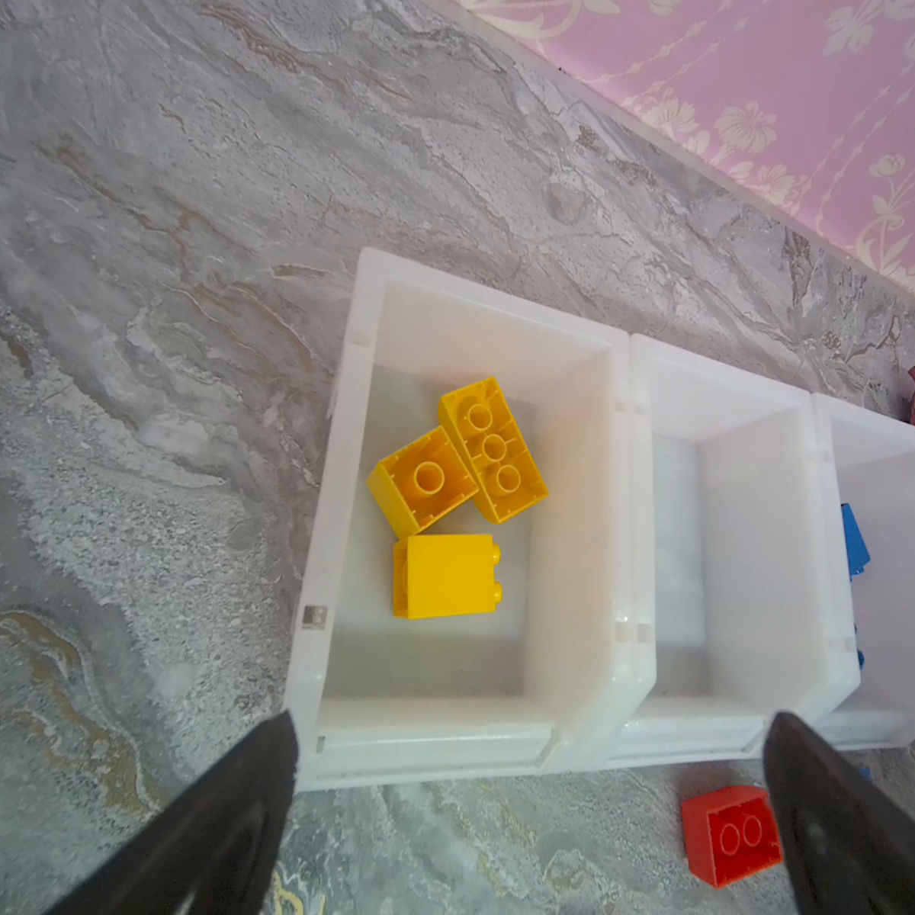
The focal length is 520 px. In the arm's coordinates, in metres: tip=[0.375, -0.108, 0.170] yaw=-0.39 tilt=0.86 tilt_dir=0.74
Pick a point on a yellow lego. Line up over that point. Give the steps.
Yellow lego: at (477, 421)
Spot straight below the gripper: (370, 670)
Error right in the image ≈ 0.041 m
Error up in the image ≈ 0.110 m
Image right, in the arm's axes = (cos(yaw), sin(yaw)) = (cos(-0.39), sin(-0.39)) = (0.925, -0.380)
Image up, in the arm's axes = (-sin(yaw), cos(yaw)) = (0.380, 0.925)
Move = error right · image right + error up · image up = 0.041 · (0.925, -0.380) + 0.110 · (0.380, 0.925) = (0.080, 0.086) m
Goal = tip + move = (0.375, -0.108) + (0.080, 0.086) = (0.455, -0.022) m
Distance to move = √(0.080² + 0.086²) = 0.117 m
Lined up before the move (within 0.02 m)? 0.117 ≥ 0.02, so no
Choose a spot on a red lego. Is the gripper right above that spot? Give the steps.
Red lego: at (731, 836)
Spot straight below the gripper: (370, 670)
Error right in the image ≈ 0.186 m
Error up in the image ≈ -0.084 m
Image right, in the arm's axes = (cos(yaw), sin(yaw)) = (cos(-0.39), sin(-0.39)) = (0.925, -0.380)
Image up, in the arm's axes = (-sin(yaw), cos(yaw)) = (0.380, 0.925)
Move = error right · image right + error up · image up = 0.186 · (0.925, -0.380) + (-0.084) · (0.380, 0.925) = (0.140, -0.148) m
Goal = tip + move = (0.375, -0.108) + (0.140, -0.148) = (0.515, -0.256) m
Distance to move = √(0.140² + (-0.148)²) = 0.204 m
Lined up (within 0.02 m)? 0.204 ≥ 0.02, so no
